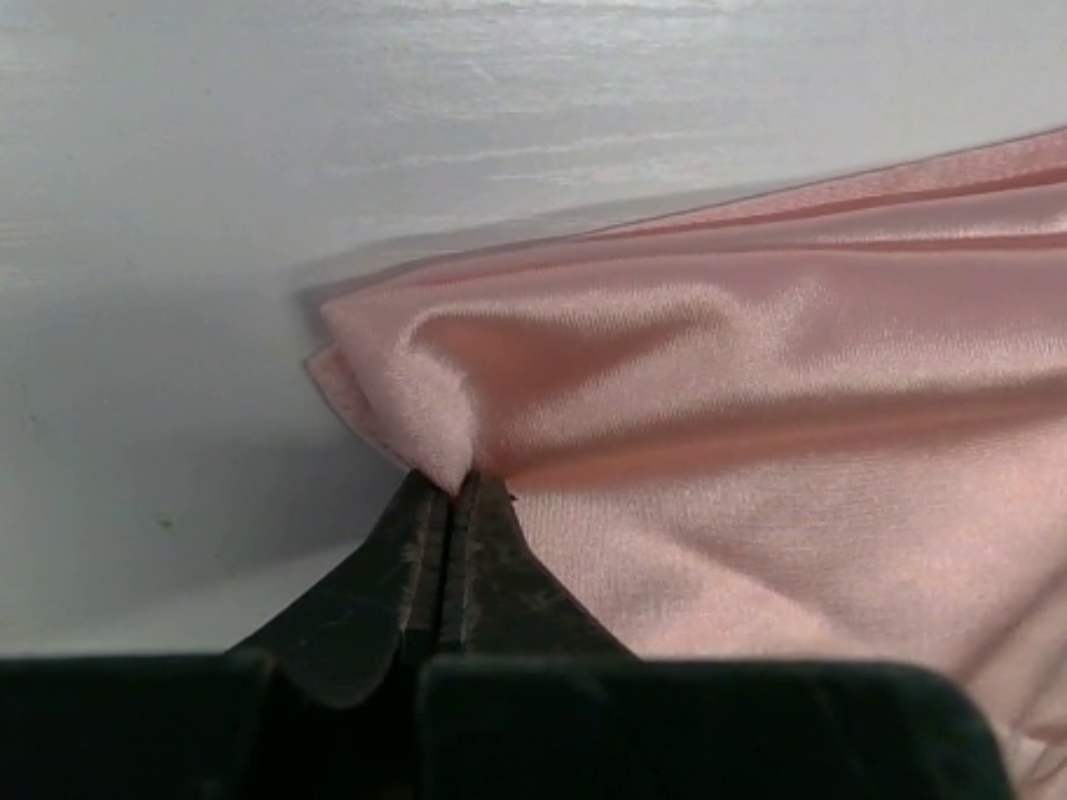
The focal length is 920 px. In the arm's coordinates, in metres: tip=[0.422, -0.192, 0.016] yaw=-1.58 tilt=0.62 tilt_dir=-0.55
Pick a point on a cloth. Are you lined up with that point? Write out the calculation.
Cloth: at (904, 415)
Where the gripper would land if it went straight down: (453, 481)
Gap right in the picture ≈ 0.089 m
Gap up in the picture ≈ 0.001 m
Picture right, in the arm's axes = (cos(yaw), sin(yaw)) = (cos(-1.58), sin(-1.58)) = (-0.009, -1.000)
Picture up, in the arm's axes = (-sin(yaw), cos(yaw)) = (1.000, -0.009)
Move = gap right × picture right + gap up × picture up = 0.089 × (-0.009, -1.000) + 0.001 × (1.000, -0.009) = (0.000, -0.089) m
Goal = tip + move = (0.422, -0.192) + (0.000, -0.089) = (0.422, -0.281) m
Distance to move = √(0.000² + (-0.089)²) = 0.089 m
Lined up (within 0.02 m)? 0.089 ≥ 0.02, so no
